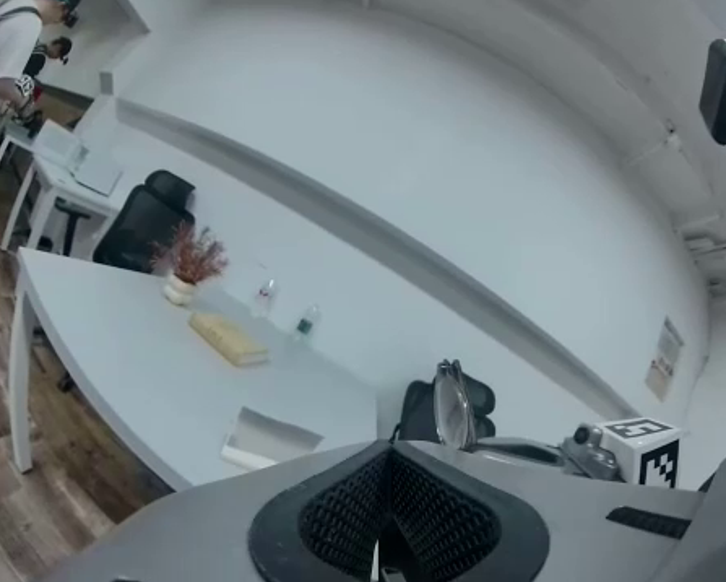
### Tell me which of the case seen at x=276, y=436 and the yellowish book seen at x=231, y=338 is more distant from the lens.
The yellowish book.

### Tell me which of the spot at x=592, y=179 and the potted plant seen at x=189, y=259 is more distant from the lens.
The spot at x=592, y=179.

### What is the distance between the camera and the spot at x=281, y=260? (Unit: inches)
51.1 inches.

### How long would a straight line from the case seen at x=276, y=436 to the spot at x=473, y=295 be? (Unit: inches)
45.7 inches.

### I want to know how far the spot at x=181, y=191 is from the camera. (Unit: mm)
1278 millimeters.

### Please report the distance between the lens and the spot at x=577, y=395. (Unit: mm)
1137 millimeters.

